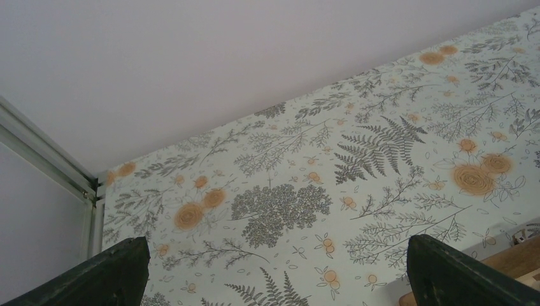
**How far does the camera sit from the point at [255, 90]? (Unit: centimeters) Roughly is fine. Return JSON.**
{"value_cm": 48}

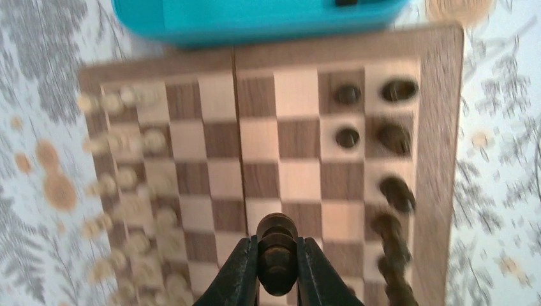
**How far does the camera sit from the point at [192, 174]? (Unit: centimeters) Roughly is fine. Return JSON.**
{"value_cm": 22}

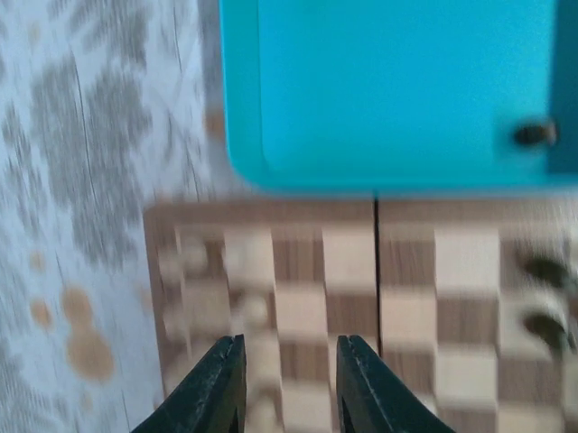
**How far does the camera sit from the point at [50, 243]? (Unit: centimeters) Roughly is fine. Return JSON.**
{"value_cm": 30}

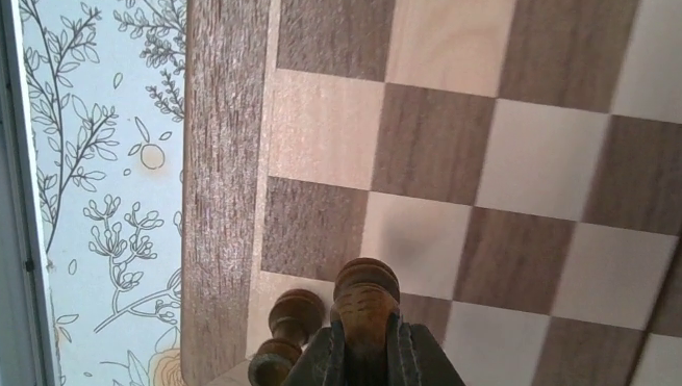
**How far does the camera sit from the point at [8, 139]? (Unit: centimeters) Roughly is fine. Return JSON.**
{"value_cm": 18}

